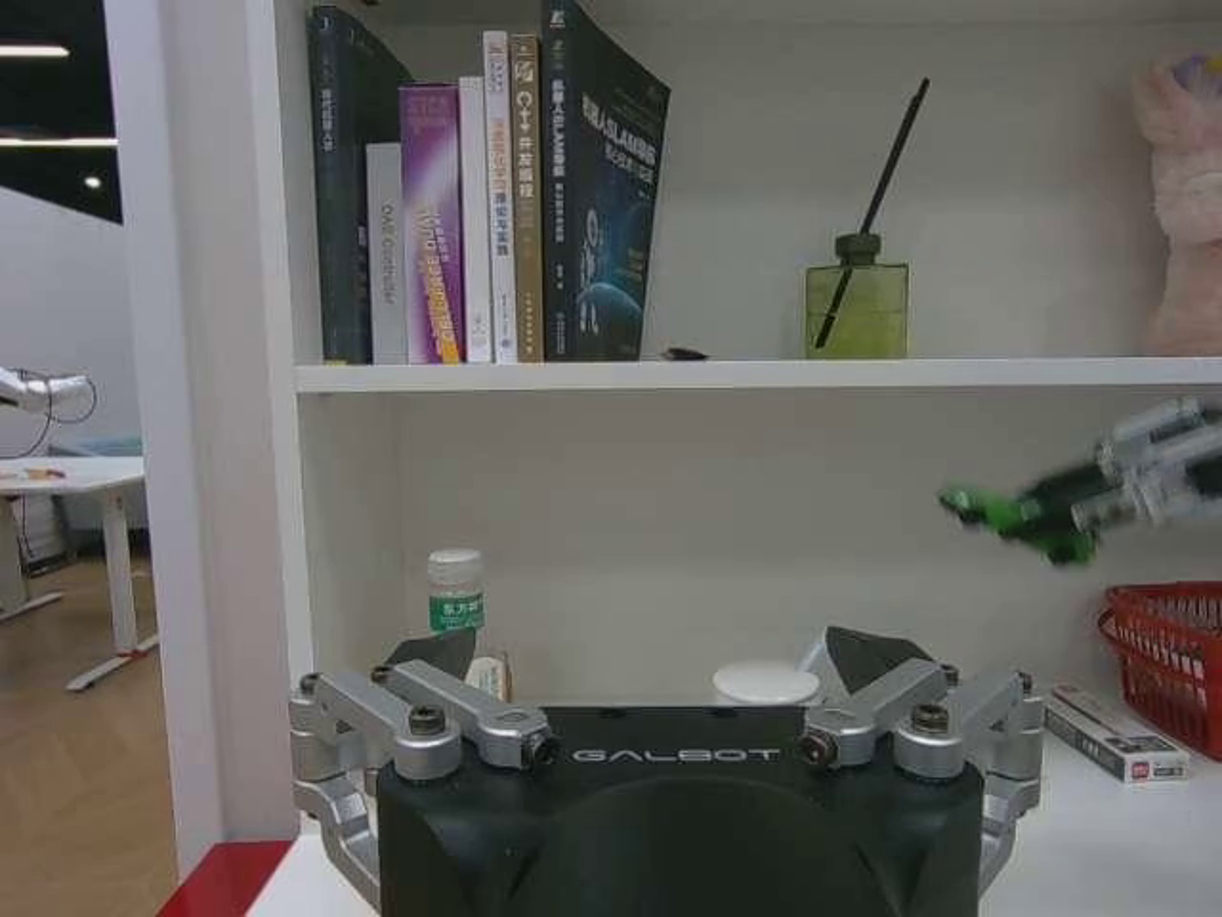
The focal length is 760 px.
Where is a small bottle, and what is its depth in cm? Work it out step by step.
Position in the image: (867, 329)
Opposite edges: (806, 296), (907, 296)
Size in pixels = 907 - 806 = 101 px
Real size: about 8.9 cm
Depth = focal length * real size / size in pixels = 760 * 8.9 / 101 = 67.0 cm
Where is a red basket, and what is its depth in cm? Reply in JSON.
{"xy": [1165, 629], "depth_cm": 66.1}
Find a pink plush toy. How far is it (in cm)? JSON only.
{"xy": [1177, 96], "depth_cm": 64.7}
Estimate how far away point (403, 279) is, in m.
0.571
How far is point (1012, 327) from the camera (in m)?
0.755
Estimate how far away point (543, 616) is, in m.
0.785
